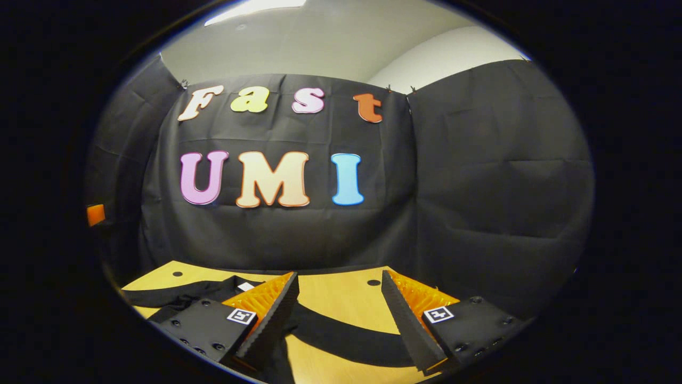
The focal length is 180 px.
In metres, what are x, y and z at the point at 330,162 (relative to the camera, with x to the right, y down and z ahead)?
(-0.036, -0.268, 0.861)

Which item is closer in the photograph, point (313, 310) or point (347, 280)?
point (313, 310)

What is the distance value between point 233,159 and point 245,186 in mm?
172

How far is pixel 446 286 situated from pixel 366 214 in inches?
27.27

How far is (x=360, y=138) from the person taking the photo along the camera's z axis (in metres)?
0.927

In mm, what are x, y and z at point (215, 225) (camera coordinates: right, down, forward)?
(-573, 89, 678)

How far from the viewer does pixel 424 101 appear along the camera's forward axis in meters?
0.892

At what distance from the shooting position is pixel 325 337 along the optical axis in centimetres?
29.9

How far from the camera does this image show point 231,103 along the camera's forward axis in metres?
0.688

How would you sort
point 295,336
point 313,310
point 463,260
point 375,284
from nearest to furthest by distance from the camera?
1. point 295,336
2. point 313,310
3. point 375,284
4. point 463,260

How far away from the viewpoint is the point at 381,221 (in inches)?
36.97

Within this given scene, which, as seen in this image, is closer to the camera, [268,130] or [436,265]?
[268,130]

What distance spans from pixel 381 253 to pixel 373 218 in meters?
0.237

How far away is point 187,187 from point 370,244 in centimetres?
102.6

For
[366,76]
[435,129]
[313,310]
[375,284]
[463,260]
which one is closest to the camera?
[313,310]

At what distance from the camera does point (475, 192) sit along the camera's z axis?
644mm

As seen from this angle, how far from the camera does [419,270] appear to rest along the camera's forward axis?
1.020 meters

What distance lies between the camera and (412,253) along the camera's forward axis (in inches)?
40.14

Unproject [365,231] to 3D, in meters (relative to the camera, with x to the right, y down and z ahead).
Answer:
(0.147, 0.133, 0.908)

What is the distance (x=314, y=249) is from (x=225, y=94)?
1.158m

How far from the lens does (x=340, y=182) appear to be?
2.842ft

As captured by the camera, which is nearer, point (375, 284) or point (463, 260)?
point (375, 284)

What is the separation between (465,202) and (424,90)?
959 mm
